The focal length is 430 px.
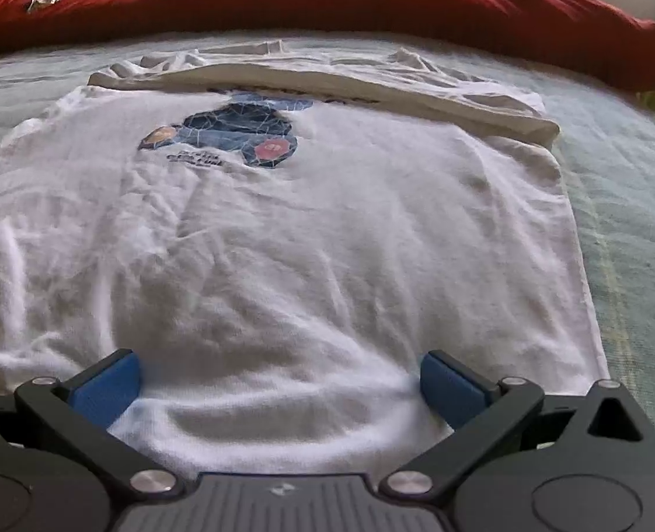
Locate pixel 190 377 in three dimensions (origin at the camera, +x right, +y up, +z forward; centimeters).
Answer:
(-4.3, -3.6, 13.0)

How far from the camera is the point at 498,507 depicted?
0.051 m

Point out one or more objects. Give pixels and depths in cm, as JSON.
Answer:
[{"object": "white T-shirt", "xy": [275, 227], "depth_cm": 18.8}]

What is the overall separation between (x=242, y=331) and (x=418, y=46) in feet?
1.921

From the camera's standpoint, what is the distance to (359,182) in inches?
8.78

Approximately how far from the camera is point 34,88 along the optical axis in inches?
16.29

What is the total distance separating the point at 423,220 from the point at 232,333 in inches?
4.19

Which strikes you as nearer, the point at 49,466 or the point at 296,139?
the point at 49,466

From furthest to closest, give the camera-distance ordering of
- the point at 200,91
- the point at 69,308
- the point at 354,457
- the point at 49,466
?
1. the point at 200,91
2. the point at 69,308
3. the point at 354,457
4. the point at 49,466

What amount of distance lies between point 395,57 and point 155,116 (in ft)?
0.951

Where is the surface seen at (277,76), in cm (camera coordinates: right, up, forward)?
(-3.9, 15.8, 33.7)

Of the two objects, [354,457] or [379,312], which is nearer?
[354,457]

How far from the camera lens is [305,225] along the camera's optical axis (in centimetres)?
19.1

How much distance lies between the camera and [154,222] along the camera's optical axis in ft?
0.598

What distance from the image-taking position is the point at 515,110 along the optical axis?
0.301 meters

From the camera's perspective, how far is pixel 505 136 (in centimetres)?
29.5

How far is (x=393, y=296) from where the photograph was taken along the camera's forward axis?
0.163 meters

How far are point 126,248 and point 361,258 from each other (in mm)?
98
